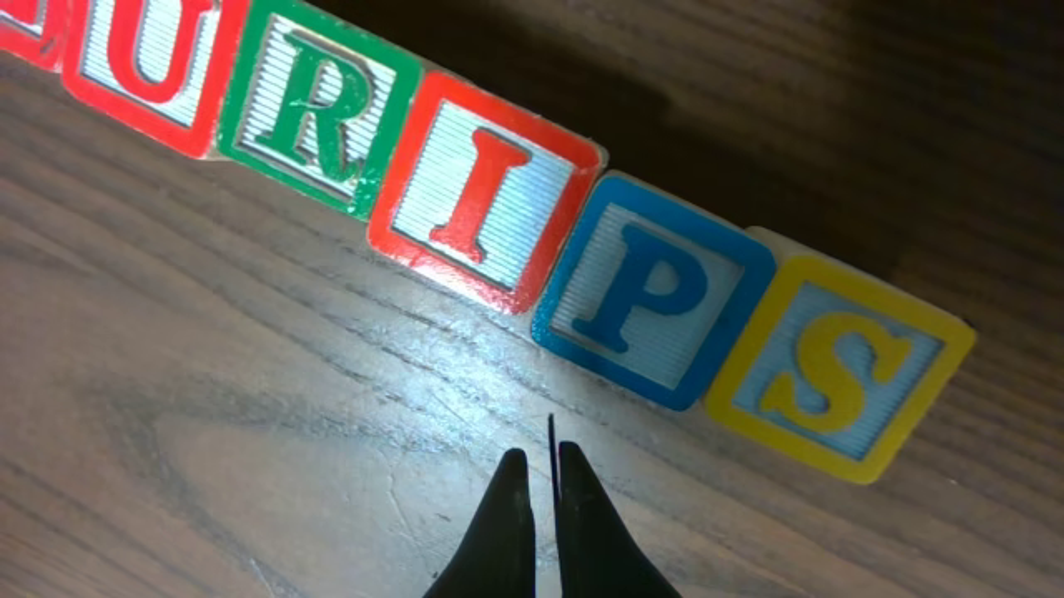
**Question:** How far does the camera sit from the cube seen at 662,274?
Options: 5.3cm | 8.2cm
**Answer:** 8.2cm

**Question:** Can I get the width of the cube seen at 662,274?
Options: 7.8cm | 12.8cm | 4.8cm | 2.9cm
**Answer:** 2.9cm

